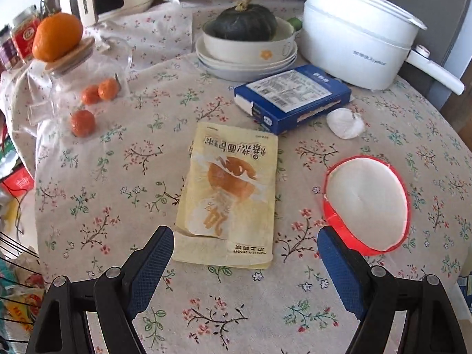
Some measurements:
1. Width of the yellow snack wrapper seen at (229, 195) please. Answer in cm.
9.2
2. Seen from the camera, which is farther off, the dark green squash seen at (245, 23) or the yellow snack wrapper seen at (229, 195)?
dark green squash
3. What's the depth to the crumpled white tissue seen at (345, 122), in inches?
9.5
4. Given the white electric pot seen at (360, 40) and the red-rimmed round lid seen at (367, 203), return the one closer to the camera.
red-rimmed round lid
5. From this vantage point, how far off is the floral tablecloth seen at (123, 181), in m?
0.212
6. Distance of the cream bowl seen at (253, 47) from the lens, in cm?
25.1
